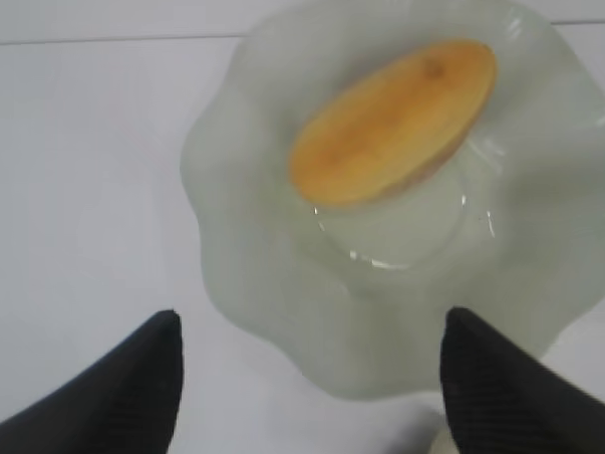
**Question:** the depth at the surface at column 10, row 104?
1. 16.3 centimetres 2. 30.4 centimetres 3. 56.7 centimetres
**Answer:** 2

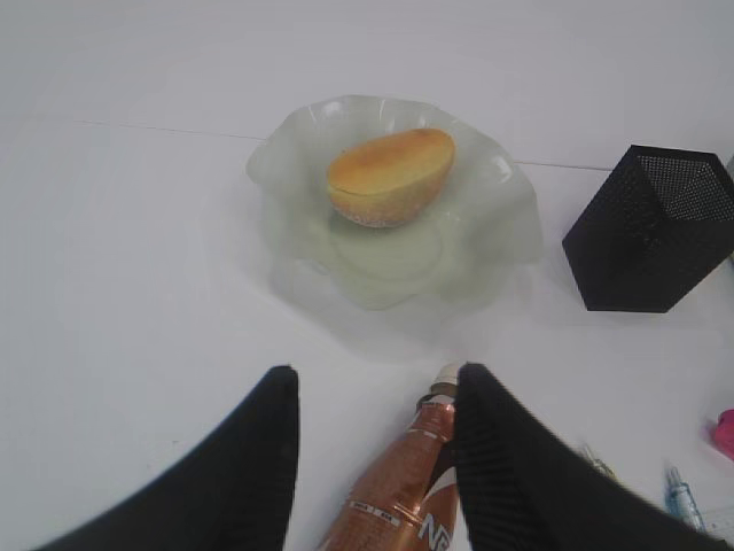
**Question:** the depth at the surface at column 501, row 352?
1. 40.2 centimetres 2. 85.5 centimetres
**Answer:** 1

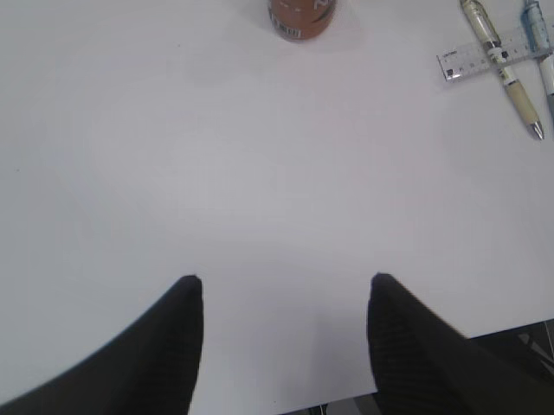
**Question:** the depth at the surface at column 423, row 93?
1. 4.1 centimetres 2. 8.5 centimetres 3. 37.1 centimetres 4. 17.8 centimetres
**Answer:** 3

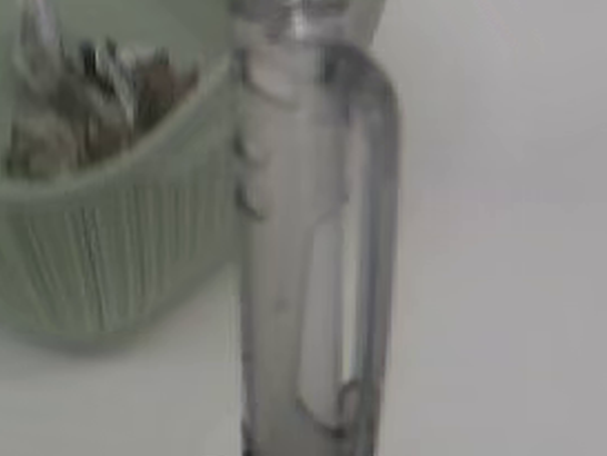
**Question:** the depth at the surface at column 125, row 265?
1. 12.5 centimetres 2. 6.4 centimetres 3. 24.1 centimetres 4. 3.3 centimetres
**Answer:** 3

